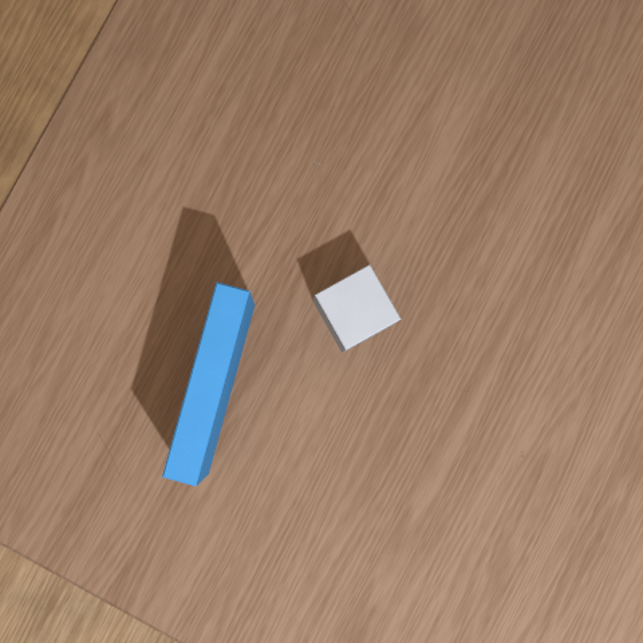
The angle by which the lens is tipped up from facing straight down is 6 degrees.
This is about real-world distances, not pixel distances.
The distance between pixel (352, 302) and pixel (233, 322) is 6.3 centimeters.
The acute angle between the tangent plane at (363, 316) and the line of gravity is 90 degrees.
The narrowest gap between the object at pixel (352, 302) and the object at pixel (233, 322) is 2.9 centimeters.
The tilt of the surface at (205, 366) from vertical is 90 degrees.
